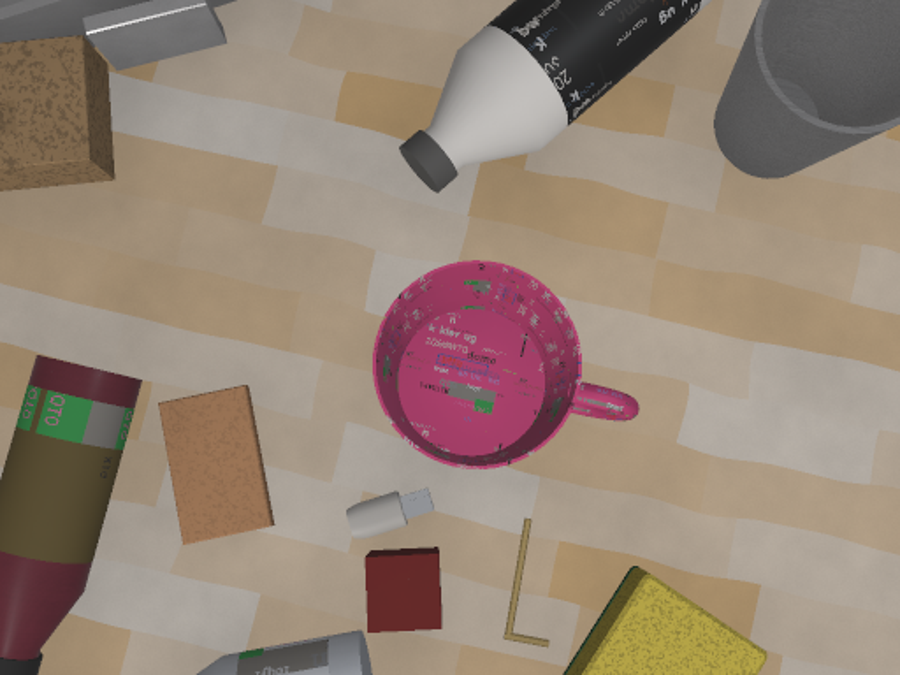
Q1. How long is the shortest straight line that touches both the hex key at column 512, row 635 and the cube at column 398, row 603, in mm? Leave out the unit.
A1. 33

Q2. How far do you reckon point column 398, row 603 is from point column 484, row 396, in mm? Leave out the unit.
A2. 113

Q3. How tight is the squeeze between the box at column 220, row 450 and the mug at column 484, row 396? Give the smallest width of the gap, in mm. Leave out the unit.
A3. 74

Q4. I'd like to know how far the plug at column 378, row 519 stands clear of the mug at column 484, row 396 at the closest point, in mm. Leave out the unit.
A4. 19

